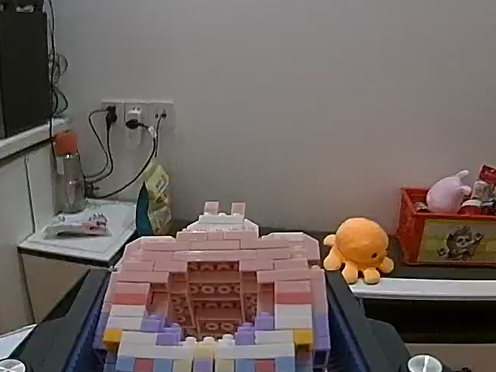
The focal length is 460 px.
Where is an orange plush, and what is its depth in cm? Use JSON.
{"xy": [361, 241], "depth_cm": 114.4}
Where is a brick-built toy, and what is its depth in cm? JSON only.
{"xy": [214, 319], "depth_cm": 10.9}
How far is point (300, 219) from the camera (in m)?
1.47
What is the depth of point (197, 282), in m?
0.11
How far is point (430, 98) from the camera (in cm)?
129.4
